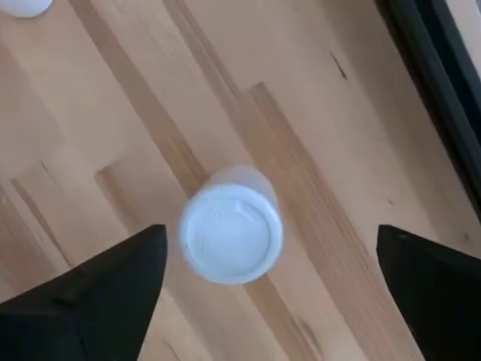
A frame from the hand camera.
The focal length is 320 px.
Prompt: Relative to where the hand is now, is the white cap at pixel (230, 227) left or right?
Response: left

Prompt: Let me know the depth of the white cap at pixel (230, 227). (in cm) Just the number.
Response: 11.7

